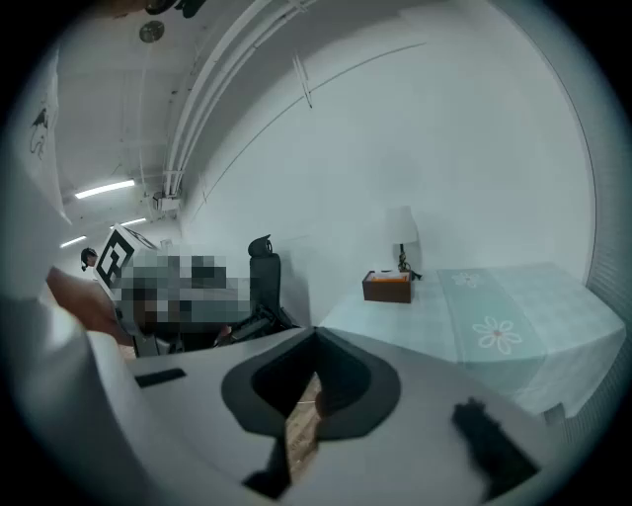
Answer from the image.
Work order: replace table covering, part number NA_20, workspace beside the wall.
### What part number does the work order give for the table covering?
The part number given is NA_20.

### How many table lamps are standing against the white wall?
There is one table lamp.

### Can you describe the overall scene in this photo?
This is a wide fisheye view of a white-walled indoor room, with pale gripper parts filling the foreground. On the right, a table with a light checked and floral cloth holds a lamp and a brown box. On the left there is a dark chair, a pixelated area, and strip lights on the ceiling.

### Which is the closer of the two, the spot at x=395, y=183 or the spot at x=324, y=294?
spot at x=395, y=183

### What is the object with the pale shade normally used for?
Lighting a room

